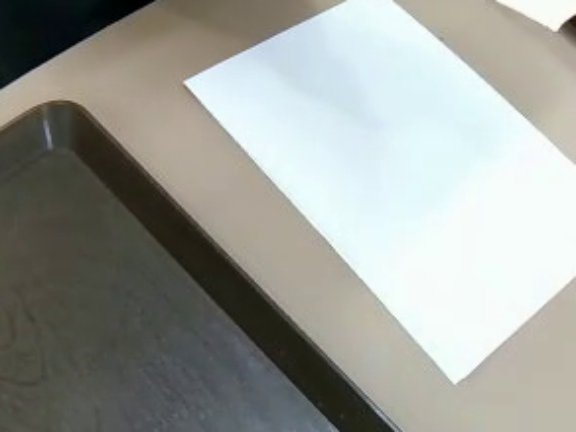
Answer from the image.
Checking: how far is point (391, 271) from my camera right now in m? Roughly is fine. About 0.47 m.
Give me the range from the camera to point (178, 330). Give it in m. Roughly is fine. About 0.43 m.
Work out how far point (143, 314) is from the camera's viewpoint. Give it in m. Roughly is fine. About 0.43 m.
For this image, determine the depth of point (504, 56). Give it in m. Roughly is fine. About 0.61 m.
